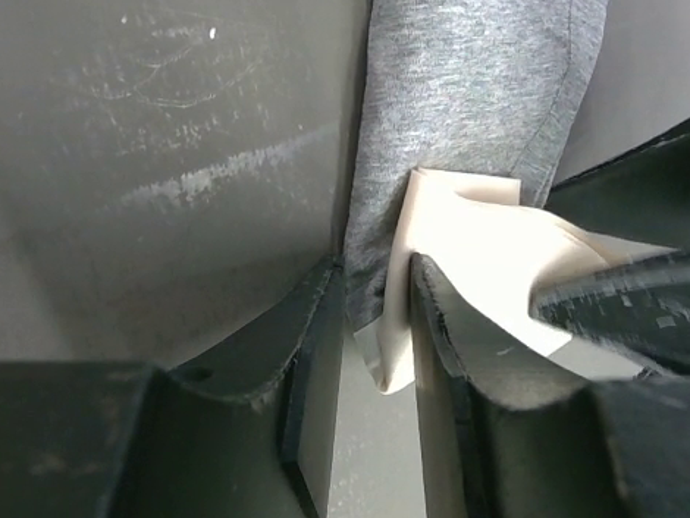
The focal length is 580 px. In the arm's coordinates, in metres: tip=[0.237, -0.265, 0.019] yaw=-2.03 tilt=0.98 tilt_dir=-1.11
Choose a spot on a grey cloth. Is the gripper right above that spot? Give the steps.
Grey cloth: at (491, 3)
Where the gripper would land: (371, 267)
Offset right in the picture ≈ 0.032 m
Offset up in the picture ≈ 0.068 m
Picture right, in the arm's axes = (cos(yaw), sin(yaw)) = (cos(-2.03), sin(-2.03)) = (-0.443, -0.896)
Picture up, in the arm's axes = (-sin(yaw), cos(yaw)) = (0.896, -0.443)
Move = offset right * picture right + offset up * picture up = 0.032 * (-0.443, -0.896) + 0.068 * (0.896, -0.443) = (0.047, -0.059) m
Target = tip + move = (0.237, -0.265) + (0.047, -0.059) = (0.284, -0.324) m
Distance to move = sqrt(0.047^2 + (-0.059)^2) = 0.075 m
Lined up (within 0.02 m)? 0.075 >= 0.02, so no
